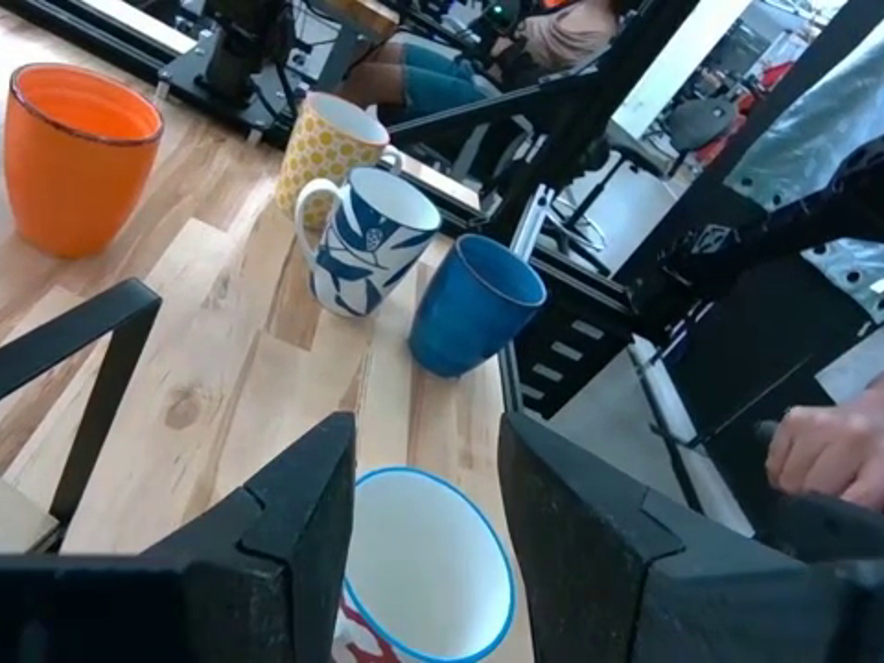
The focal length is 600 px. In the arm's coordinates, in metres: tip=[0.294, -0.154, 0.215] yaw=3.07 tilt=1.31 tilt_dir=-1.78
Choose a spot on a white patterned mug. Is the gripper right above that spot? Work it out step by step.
White patterned mug: at (383, 218)
Where the gripper would land: below the image
Offset right in the image ≈ 0.046 m
Offset up in the image ≈ 0.336 m
Image right, in the arm's axes = (cos(yaw), sin(yaw)) = (cos(3.07), sin(3.07)) = (-0.997, 0.072)
Image up, in the arm's axes = (-sin(yaw), cos(yaw)) = (-0.072, -0.997)
Move = offset right · image right + offset up · image up = 0.046 · (-0.997, 0.072) + 0.336 · (-0.072, -0.997) = (-0.070, -0.332) m
Target = tip + move = (0.294, -0.154) + (-0.070, -0.332) = (0.224, -0.486) m
Length of the move = √((-0.070)² + (-0.332)²) = 0.339 m
Lined up (within 0.02 m)? 0.339 ≥ 0.02, so no
